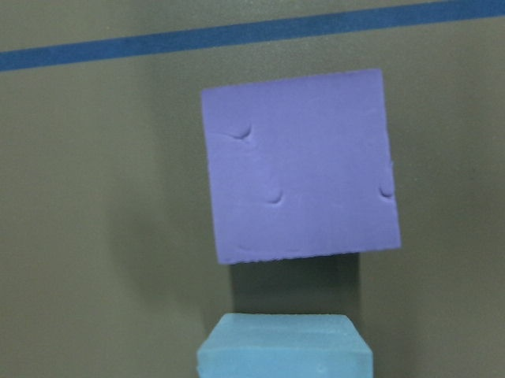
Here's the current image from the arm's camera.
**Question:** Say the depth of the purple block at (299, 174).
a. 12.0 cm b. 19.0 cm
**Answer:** a

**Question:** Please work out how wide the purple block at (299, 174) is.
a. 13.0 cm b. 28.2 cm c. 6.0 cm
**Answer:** c

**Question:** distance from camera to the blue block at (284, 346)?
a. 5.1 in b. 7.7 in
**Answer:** a

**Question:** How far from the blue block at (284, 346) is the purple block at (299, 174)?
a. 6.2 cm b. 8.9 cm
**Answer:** a

